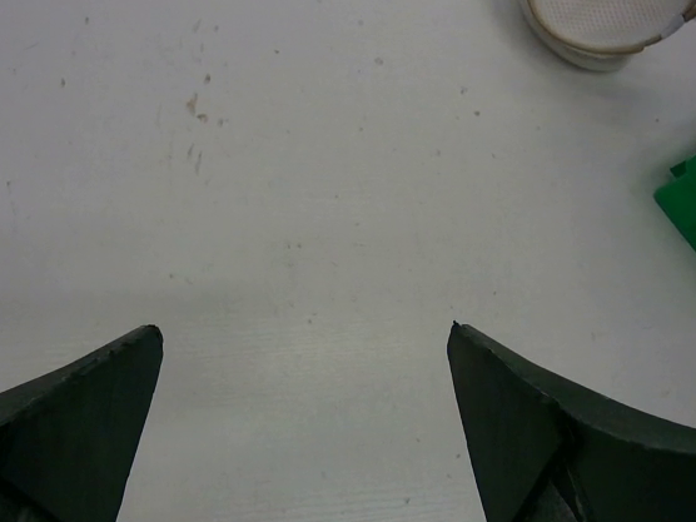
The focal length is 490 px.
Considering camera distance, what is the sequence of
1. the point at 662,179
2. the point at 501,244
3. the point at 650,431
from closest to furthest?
the point at 650,431 < the point at 501,244 < the point at 662,179

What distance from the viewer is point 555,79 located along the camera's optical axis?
0.532 m

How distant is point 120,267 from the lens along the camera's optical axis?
0.326 metres

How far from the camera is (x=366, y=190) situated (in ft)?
1.335

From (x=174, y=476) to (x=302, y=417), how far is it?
86 mm

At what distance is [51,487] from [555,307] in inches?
16.25

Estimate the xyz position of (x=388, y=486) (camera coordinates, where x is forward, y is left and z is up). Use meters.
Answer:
(0.334, -0.028, -0.153)

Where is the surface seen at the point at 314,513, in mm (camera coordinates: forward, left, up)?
(313, 21, -162)

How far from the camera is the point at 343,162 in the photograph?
1.344 ft

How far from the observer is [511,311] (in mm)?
412

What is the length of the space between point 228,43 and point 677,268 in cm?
48.3

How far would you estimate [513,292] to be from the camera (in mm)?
419

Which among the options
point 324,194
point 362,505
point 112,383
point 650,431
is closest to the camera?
point 650,431

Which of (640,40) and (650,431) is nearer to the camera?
(650,431)

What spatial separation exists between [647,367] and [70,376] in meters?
0.473

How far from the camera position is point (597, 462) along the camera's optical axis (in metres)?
0.071

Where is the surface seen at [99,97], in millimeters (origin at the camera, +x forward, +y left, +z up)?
(363, 190, 125)

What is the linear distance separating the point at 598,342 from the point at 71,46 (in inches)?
19.70

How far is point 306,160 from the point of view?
399 millimetres

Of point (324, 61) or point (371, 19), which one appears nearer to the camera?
point (324, 61)

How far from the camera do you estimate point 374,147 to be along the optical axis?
0.425 metres

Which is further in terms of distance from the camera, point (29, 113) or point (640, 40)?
point (640, 40)

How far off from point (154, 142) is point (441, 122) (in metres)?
0.257
